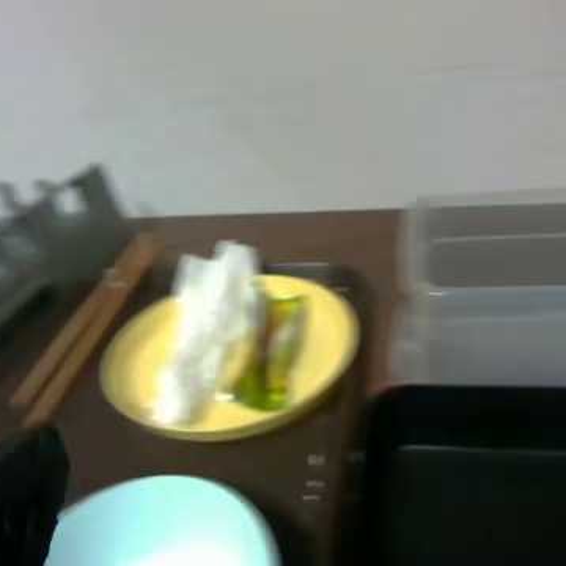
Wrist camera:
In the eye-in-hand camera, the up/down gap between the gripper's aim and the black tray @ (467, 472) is 14 cm down.
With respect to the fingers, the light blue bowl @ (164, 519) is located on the left.
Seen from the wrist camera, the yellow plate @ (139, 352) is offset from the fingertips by 14 cm to the left.
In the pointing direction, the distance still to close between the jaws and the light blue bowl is 10 cm.
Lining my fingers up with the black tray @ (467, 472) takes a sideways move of 9 cm to the right.
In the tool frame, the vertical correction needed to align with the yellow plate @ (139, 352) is 15 cm down.
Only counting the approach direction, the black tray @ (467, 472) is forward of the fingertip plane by 14 cm.
